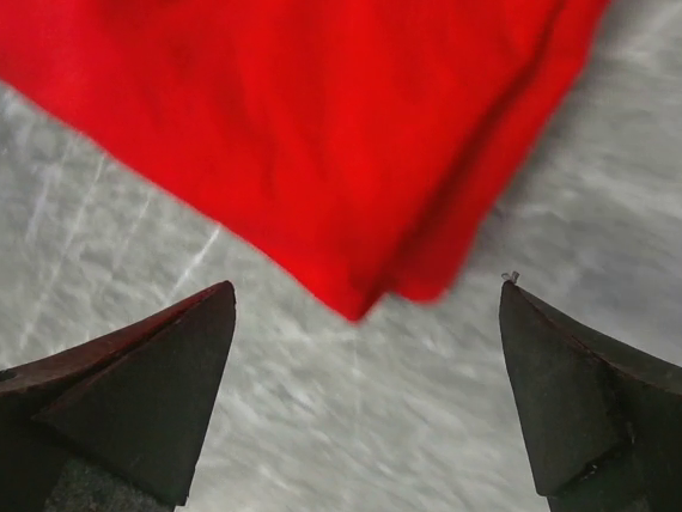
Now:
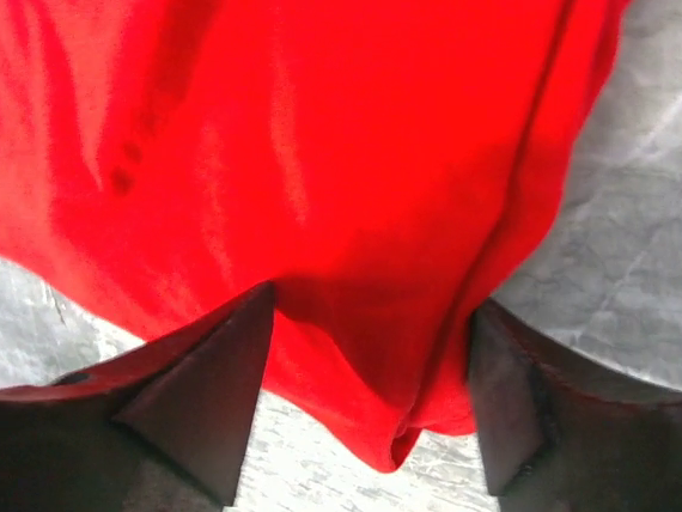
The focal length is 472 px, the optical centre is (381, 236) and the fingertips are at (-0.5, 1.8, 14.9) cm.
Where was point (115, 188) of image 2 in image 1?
out of view
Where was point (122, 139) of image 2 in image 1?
out of view
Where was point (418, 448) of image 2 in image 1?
[378, 305]
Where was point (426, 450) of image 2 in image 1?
[385, 306]
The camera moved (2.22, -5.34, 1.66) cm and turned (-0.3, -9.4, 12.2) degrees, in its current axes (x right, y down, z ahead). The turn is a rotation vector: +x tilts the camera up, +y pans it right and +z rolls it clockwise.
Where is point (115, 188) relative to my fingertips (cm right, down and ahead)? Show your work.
Match in image 1: out of view, so can't triangulate
Estimated depth ≈ 14.4 cm
Right of the camera = (x - centre x) · depth / focal length = (115 - 381) · 14.4 / 472 = -8.1 cm
Down from the camera = (y - centre y) · depth / focal length = (188 - 236) · 14.4 / 472 = -1.5 cm
From the fingertips = (right, down, depth) - fingertips = (-8.1, -1.5, 14.4) - (-0.5, 1.8, 14.9) = (-7.6, -3.3, -0.5) cm
Between the fingers? no
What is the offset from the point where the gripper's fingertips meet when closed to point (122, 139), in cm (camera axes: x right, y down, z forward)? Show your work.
Match in image 1: out of view, so can't triangulate
Estimated depth ≈ 13.2 cm
Right of the camera = (x - centre x) · depth / focal length = (122 - 381) · 13.2 / 472 = -7.2 cm
Down from the camera = (y - centre y) · depth / focal length = (139 - 236) · 13.2 / 472 = -2.7 cm
From the fingertips = (right, down, depth) - fingertips = (-7.2, -2.7, 13.2) - (-0.5, 1.8, 14.9) = (-6.7, -4.5, -1.7) cm
Between the fingers? no
